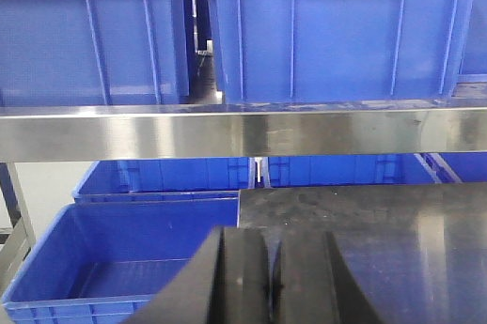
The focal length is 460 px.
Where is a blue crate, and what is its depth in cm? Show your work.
Location: (353, 33)
Endpoints: (211, 31), (466, 28)
Apparent size = sqrt((466 - 211)^2 + (31 - 28)^2) = 255 px
Real size: about 32.4 cm
Depth = focal length * real size / apparent size = 460 * 32.4 / 255 = 58.4 cm
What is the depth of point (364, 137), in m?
0.577
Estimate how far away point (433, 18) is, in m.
0.586
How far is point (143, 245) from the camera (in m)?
1.123
